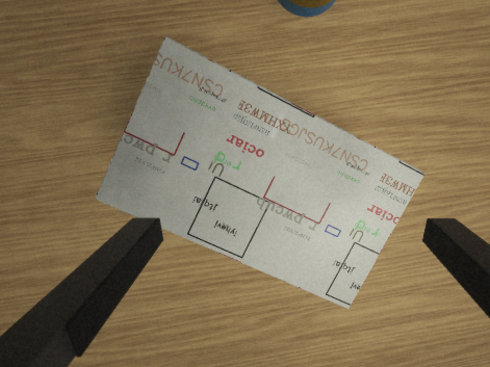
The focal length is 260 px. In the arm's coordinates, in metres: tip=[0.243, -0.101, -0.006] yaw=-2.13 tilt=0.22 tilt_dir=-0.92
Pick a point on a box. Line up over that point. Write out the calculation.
Box: at (256, 177)
Going straight down, the gripper lands at: (282, 200)
Offset right in the image ≈ -0.014 m
Offset up in the image ≈ 0.013 m
Image right, in the arm's axes = (cos(yaw), sin(yaw)) = (cos(-2.13), sin(-2.13)) = (-0.531, -0.848)
Image up, in the arm's axes = (-sin(yaw), cos(yaw)) = (0.848, -0.531)
Move = offset right × image right + offset up × image up = -0.014 × (-0.531, -0.848) + 0.013 × (0.848, -0.531) = (0.018, 0.005) m
Goal = tip + move = (0.243, -0.101) + (0.018, 0.005) = (0.261, -0.096) m
Distance to move = √(0.018² + 0.005²) = 0.019 m
Lined up before moving (within 0.02 m)? 0.019 < 0.02, so yes
